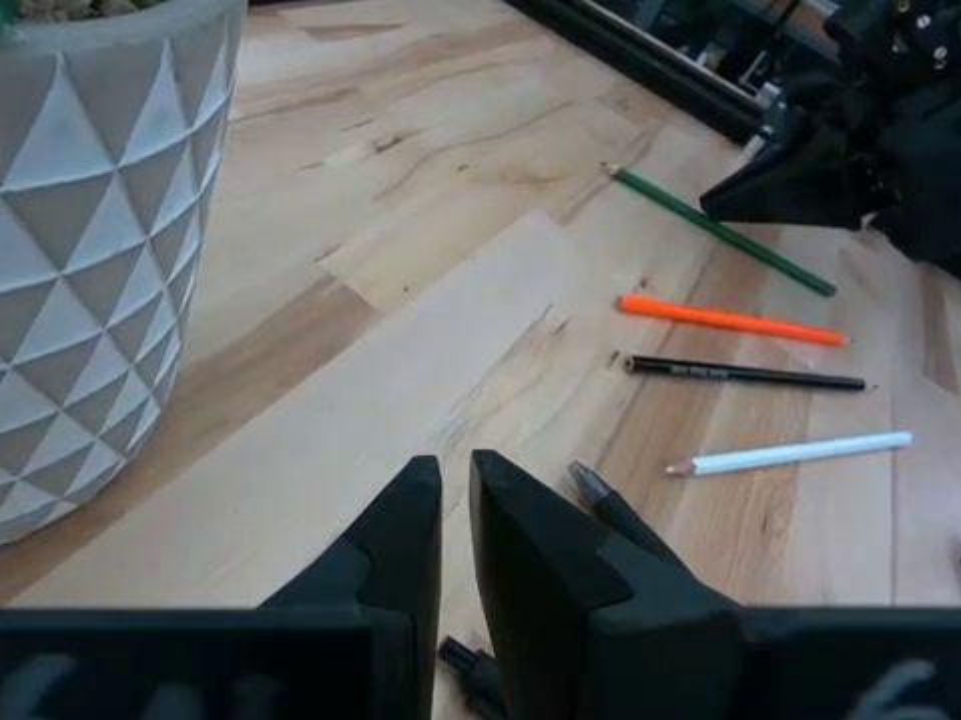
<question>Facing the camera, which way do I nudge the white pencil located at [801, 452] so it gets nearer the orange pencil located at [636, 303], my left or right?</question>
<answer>right</answer>
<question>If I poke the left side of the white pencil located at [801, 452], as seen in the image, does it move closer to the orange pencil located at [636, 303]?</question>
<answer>no</answer>
